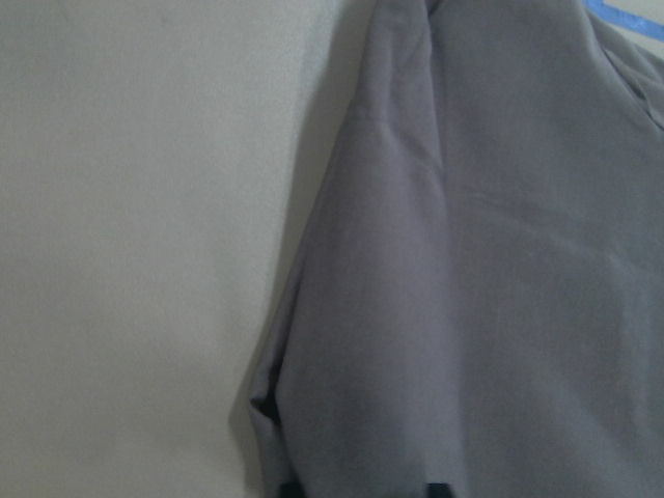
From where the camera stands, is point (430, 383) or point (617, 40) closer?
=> point (430, 383)
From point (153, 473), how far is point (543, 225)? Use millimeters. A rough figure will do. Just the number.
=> 180
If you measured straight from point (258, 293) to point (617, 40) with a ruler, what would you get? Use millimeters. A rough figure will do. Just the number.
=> 220
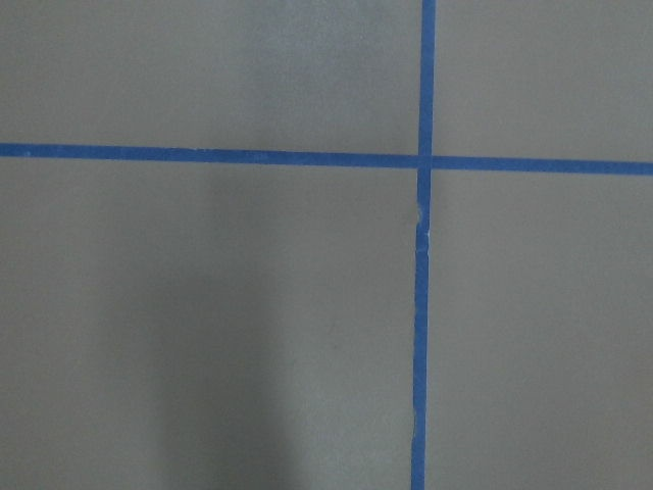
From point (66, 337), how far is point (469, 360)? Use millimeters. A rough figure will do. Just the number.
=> 293
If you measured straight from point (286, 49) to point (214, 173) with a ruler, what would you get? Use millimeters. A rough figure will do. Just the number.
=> 104
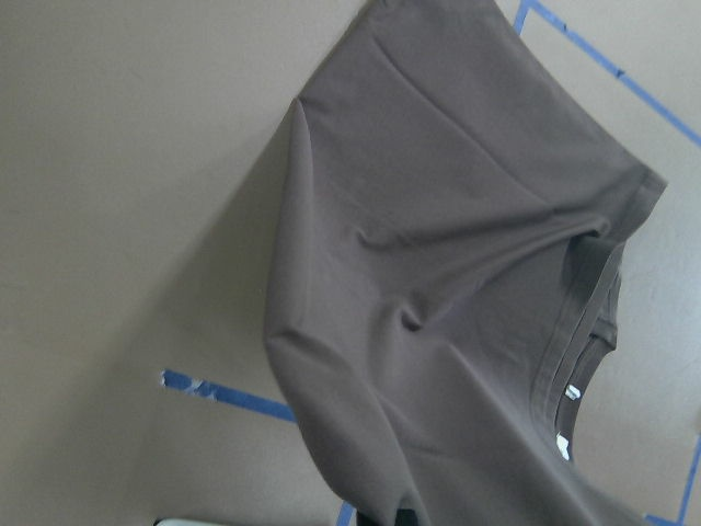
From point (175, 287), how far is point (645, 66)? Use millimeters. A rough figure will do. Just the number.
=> 499
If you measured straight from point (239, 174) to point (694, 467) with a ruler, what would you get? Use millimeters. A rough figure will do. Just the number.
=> 565
